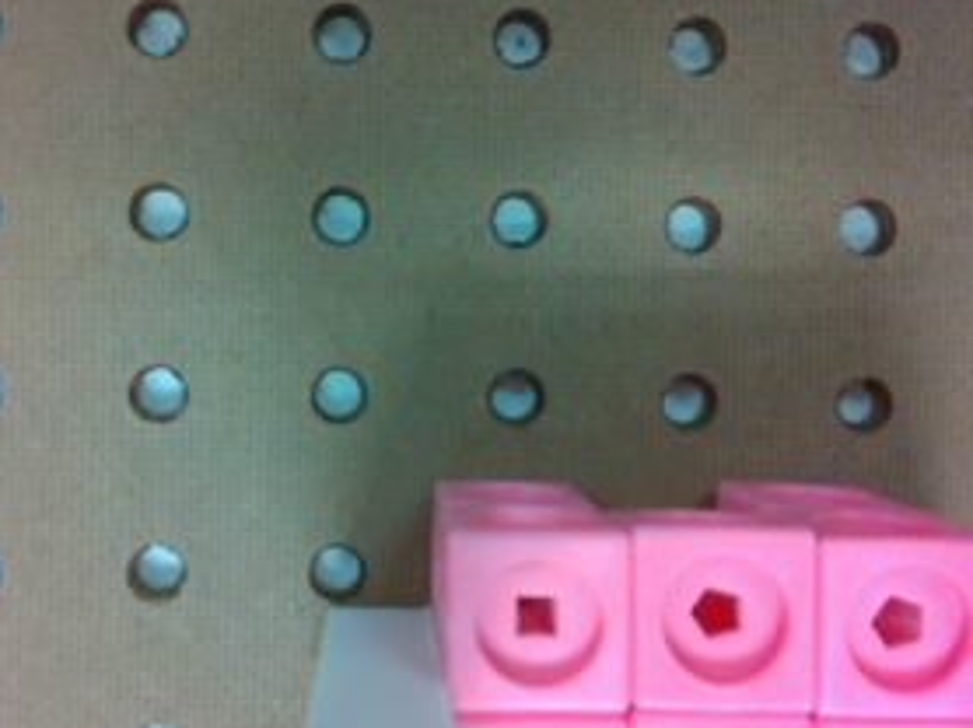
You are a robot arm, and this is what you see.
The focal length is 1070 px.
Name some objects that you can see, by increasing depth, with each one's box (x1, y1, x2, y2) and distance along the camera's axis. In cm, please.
pink plastic cube: [434, 483, 630, 714]; 11.5 cm
pink plastic cube: [616, 511, 816, 714]; 11.9 cm
pink plastic cube: [819, 518, 973, 718]; 12.2 cm

